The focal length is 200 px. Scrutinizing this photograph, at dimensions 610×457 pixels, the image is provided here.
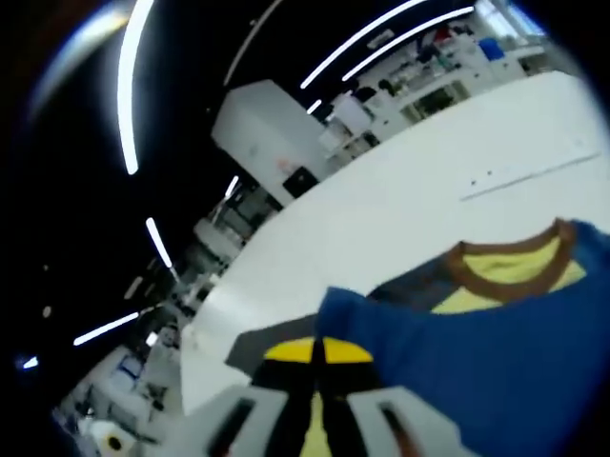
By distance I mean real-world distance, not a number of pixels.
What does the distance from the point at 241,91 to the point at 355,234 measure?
118.41 inches

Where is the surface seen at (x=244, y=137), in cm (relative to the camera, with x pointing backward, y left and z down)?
(-249.0, 102.5, -158.7)

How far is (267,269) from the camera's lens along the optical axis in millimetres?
634

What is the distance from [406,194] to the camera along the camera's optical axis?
33.7 centimetres

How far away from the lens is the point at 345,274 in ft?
1.00

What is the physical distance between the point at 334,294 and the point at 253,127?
287.8 cm

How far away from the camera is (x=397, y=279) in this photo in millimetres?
208

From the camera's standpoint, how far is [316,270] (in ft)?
1.26

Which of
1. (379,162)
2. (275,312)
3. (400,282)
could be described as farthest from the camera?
(379,162)

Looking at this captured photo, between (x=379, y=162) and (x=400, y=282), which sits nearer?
(x=400, y=282)

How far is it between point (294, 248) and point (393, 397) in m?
0.56

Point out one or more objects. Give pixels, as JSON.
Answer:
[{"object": "brown-trimmed collar", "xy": [511, 271]}, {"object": "garment", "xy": [496, 362]}]

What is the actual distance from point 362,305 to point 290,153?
260.8 cm

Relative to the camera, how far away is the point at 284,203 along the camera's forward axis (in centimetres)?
306.3

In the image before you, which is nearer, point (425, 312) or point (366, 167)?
point (425, 312)

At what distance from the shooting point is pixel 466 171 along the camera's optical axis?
23.6 cm

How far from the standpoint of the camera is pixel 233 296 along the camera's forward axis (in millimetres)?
713

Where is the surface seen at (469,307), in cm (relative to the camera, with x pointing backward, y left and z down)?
(-12.1, -12.6, 5.1)
